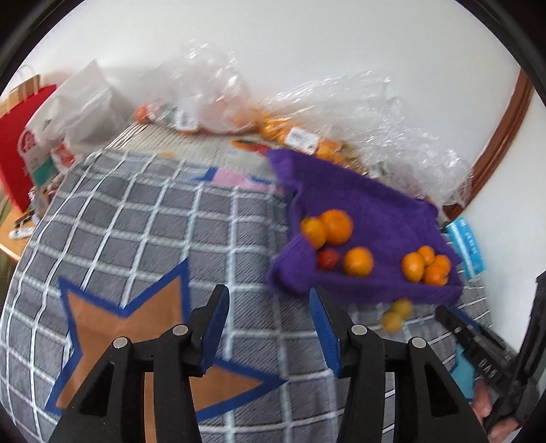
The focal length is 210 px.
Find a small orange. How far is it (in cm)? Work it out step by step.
Pixel: (336, 220)
Opposite edges: (333, 209), (342, 243)
Apparent size = sqrt((342 - 333)**2 + (243 - 209)**2) = 35 px
Actual size ~ 3.9 cm
Depth = focal length * actual size / apparent size = 210 * 3.9 / 35 = 23.4 cm
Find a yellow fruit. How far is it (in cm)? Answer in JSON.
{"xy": [412, 263], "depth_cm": 23.4}
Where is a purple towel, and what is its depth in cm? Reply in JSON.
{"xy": [393, 225], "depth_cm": 31.3}
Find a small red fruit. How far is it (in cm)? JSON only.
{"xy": [328, 257], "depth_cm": 19.6}
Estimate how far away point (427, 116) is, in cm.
35.7
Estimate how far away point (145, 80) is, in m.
0.310
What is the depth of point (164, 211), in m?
0.196
